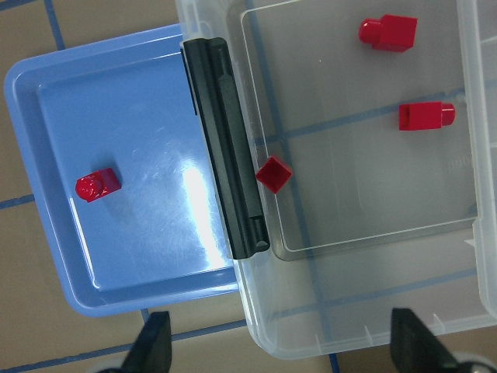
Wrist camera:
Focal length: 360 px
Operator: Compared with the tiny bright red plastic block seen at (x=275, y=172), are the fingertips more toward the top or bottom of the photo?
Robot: bottom
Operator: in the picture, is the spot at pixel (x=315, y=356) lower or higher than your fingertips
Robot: lower
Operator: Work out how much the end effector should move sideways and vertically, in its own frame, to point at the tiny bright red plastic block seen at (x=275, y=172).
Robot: 1 cm right, 5 cm up
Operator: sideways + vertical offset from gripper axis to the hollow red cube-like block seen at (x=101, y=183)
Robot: 19 cm left, 3 cm up
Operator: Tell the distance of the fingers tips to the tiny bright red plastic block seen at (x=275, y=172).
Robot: 25 cm
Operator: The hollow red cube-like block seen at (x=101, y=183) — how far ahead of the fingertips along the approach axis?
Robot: 28 cm
